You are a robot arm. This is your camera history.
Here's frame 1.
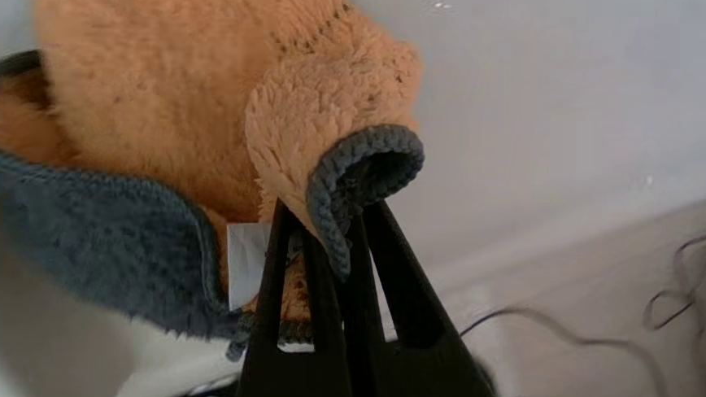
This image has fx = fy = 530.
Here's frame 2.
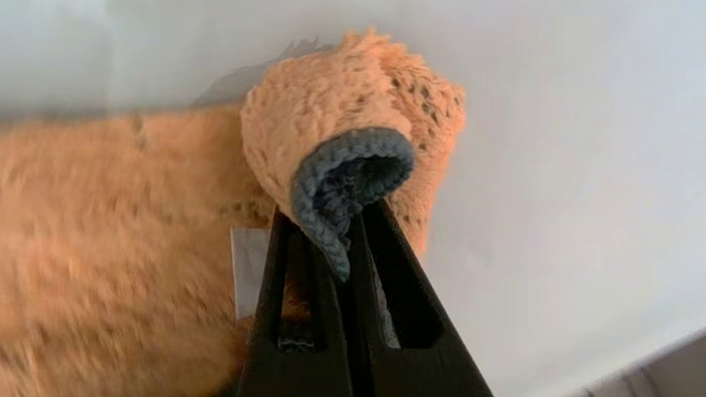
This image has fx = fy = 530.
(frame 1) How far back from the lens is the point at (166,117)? Estimated at 15.2 centimeters.
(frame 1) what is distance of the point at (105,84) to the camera 14.5 centimeters, roughly.
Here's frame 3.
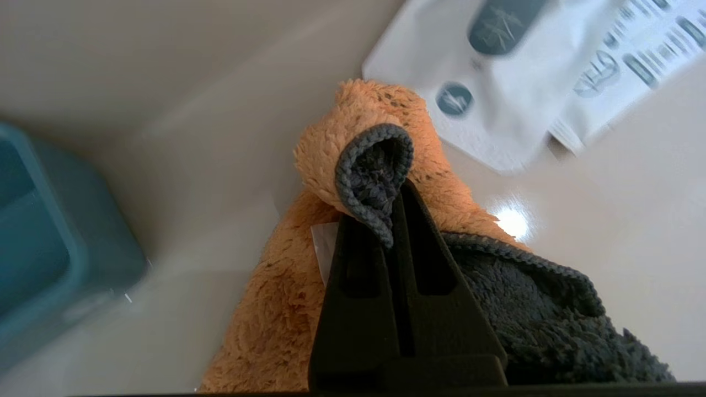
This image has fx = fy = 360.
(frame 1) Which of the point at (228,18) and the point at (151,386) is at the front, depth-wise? The point at (228,18) is in front.
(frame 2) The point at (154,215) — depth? Somewhere near 11.6 centimeters.
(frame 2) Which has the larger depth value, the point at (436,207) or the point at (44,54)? The point at (436,207) is the more distant one.
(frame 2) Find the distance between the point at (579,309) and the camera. It's roughly 15.3 centimeters from the lens.
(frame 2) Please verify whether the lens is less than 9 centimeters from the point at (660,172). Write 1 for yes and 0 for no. 0
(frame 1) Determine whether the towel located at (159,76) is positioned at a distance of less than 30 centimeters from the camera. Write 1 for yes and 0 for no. 1
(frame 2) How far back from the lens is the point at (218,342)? The depth is 12.3 centimeters.
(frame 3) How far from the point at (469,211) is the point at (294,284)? I'd say 7.3 centimeters.
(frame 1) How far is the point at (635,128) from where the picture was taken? I'd estimate 19.7 centimeters.
